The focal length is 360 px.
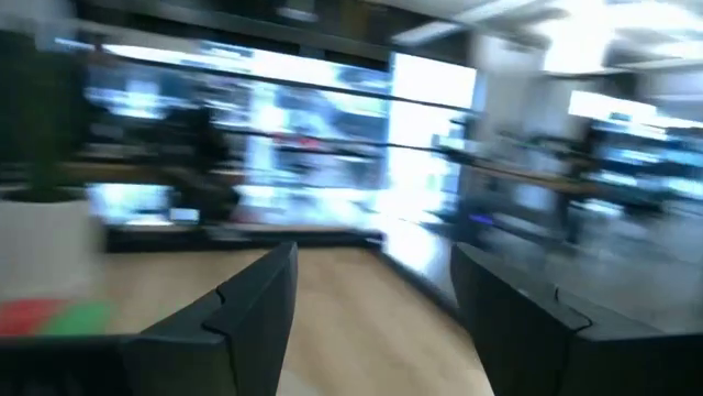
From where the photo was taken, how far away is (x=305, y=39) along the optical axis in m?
3.772

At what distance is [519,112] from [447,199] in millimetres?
1144

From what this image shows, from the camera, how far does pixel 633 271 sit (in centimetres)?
277.1

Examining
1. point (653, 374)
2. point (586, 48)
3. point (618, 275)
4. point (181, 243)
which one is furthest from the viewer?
point (586, 48)

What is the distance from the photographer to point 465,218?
351.7cm

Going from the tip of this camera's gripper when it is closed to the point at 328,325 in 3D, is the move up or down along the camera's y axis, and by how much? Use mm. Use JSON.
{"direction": "down", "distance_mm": 159}

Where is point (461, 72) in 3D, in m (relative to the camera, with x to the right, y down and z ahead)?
(1.222, -1.373, 3.893)

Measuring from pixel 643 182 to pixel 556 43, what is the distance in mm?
1556

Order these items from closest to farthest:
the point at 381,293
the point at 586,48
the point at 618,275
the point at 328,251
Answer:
the point at 381,293, the point at 328,251, the point at 618,275, the point at 586,48

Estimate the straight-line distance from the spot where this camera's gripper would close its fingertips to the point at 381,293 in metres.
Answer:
0.532

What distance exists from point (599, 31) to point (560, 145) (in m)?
1.144

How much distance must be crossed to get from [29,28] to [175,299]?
0.394 metres

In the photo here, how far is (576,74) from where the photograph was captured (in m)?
3.469

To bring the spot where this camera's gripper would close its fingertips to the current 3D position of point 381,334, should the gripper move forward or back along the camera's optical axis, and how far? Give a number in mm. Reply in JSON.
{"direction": "forward", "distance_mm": 380}

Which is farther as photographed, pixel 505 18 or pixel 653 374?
pixel 505 18

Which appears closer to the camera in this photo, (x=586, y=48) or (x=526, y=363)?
(x=526, y=363)

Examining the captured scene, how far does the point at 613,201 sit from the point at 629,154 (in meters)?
0.483

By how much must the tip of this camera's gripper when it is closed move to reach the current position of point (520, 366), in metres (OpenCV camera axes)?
(0.025, 0.017, -0.035)

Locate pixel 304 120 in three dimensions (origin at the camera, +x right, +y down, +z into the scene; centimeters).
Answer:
(-48.8, -83.1, 385.0)

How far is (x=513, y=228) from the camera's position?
3291 mm

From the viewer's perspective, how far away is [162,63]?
353.0 centimetres

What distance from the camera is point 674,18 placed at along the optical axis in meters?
2.952

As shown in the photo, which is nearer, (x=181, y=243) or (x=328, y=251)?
(x=181, y=243)

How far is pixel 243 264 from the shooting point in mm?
679

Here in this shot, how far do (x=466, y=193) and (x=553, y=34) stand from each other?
177.0 cm

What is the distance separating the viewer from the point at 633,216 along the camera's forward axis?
315.5cm

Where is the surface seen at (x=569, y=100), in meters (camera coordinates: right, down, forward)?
(2.166, -0.957, 3.496)
